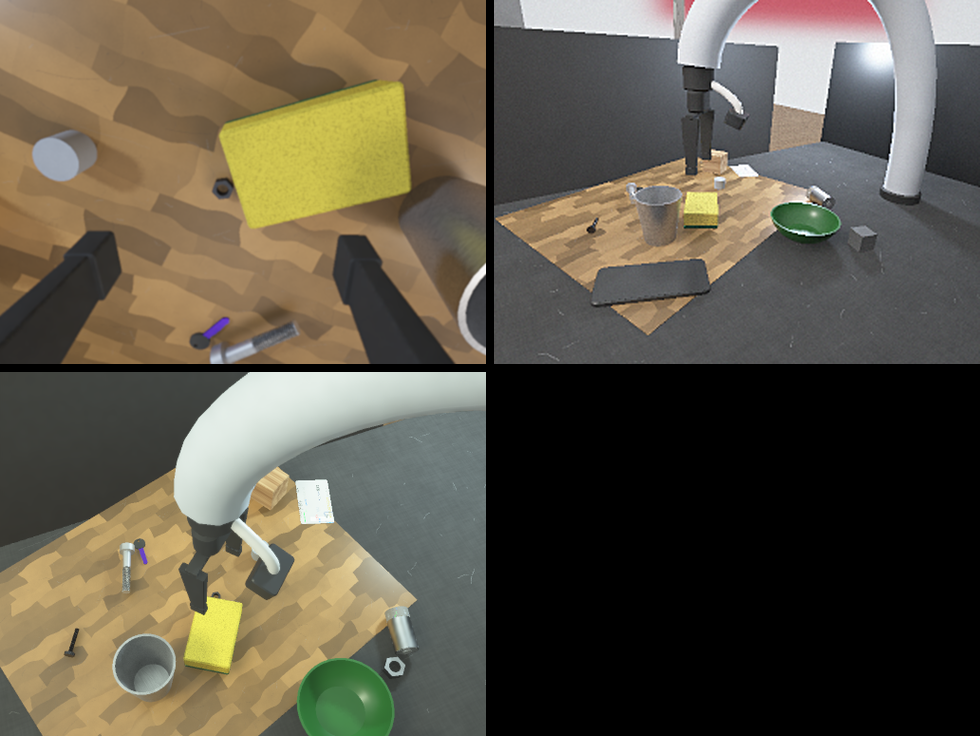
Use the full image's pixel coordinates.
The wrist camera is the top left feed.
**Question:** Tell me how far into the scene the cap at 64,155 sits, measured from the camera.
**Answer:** around 16.8 centimeters

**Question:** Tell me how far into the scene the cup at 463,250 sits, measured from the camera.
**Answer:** around 12.9 centimeters

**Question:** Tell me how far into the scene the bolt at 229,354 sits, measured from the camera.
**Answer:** around 23.6 centimeters

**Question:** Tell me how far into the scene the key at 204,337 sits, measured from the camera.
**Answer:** around 24.7 centimeters

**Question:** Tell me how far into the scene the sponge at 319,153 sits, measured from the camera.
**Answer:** around 15.2 centimeters

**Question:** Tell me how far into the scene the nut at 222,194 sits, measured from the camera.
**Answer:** around 19.4 centimeters

